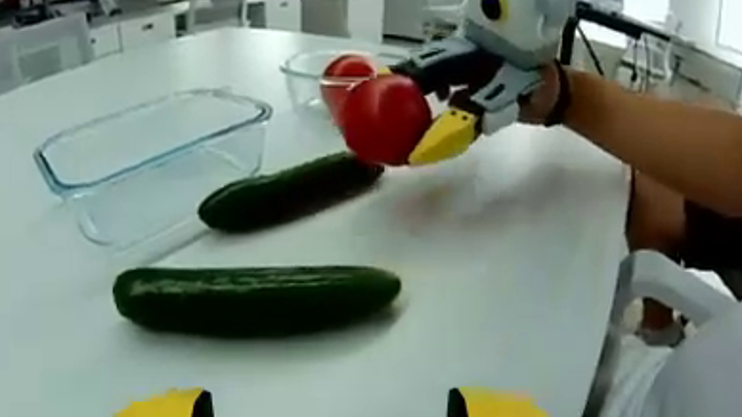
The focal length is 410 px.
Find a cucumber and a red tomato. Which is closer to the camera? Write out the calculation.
Cucumber: pixel (203, 301), depth ≈ 19.3 cm
Red tomato: pixel (385, 111), depth ≈ 26.1 cm
Comparison: 19.3 < 26.1
Closer: cucumber
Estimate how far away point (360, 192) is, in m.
0.335
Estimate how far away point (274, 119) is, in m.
0.483
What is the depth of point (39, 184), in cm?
35.2
